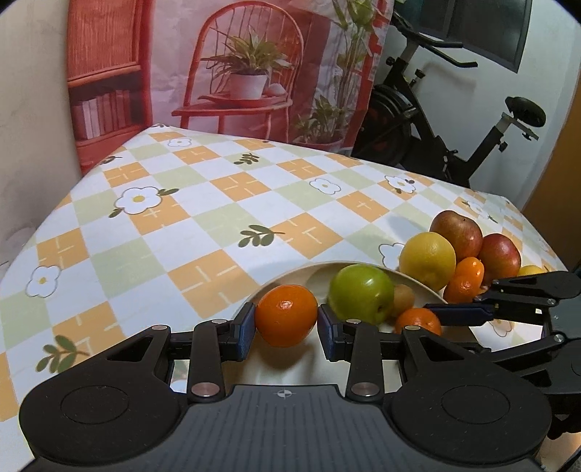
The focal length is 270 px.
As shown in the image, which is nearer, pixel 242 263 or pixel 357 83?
pixel 242 263

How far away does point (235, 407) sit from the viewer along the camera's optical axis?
0.052m

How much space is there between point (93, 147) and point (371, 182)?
2.105ft

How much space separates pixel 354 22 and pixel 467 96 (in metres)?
0.749

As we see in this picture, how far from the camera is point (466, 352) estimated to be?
2.69 inches

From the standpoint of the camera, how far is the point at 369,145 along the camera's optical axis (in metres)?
1.351

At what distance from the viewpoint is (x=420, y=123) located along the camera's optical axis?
112.0cm

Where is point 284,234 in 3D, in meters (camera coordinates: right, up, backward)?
(-0.001, 0.011, -0.270)

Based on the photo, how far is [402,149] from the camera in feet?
4.068

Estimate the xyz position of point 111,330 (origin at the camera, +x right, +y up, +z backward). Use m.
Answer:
(-0.124, -0.060, -0.158)

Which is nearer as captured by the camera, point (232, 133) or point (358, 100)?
point (232, 133)

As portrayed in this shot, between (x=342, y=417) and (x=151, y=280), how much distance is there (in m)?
0.191

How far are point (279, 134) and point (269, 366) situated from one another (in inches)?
37.16

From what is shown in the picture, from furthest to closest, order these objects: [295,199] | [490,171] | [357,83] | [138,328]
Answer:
[490,171] > [357,83] > [295,199] > [138,328]

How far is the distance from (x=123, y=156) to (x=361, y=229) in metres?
0.353

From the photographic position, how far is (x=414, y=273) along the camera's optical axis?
217mm

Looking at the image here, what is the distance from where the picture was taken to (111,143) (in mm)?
552

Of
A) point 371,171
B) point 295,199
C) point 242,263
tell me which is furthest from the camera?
point 371,171

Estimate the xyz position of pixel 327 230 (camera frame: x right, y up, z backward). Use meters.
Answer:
(0.044, 0.016, -0.286)

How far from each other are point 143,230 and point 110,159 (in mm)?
195

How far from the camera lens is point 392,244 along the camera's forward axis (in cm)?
28.9

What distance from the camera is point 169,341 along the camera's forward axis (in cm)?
8.9

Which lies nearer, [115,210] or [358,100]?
[115,210]
